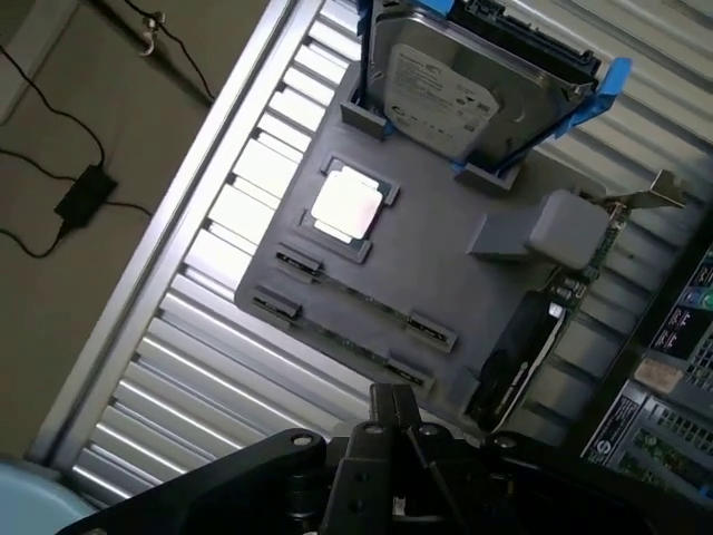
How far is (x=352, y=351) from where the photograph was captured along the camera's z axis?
1.102 ft

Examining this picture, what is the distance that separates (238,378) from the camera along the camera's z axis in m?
0.345

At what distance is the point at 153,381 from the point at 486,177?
29.3 cm

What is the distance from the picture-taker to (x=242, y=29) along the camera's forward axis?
1183 mm

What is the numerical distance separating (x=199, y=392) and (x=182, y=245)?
11.7 centimetres

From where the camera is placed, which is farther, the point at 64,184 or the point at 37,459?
the point at 64,184

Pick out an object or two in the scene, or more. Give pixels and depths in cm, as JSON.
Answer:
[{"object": "grey fixture", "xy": [446, 278], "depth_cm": 32.8}, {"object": "ram", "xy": [364, 299], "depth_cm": 33.0}, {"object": "CPU chip", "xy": [348, 206], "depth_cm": 31.5}]

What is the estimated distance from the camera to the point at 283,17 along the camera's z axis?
0.335 meters

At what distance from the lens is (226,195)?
33.9 cm

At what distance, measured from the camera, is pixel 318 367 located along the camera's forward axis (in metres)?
0.342

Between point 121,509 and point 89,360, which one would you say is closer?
point 121,509

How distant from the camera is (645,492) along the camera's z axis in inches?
3.27

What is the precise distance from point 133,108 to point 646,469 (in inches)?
52.31

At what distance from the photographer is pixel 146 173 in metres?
1.182

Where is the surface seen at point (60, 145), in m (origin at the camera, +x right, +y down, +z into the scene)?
(-0.811, -0.350, 1.192)

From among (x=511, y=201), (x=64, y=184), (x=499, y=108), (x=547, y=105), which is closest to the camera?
(x=547, y=105)

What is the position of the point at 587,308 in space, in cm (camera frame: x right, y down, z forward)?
(18.1, 2.8, 33.9)

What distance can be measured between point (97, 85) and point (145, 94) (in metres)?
0.137
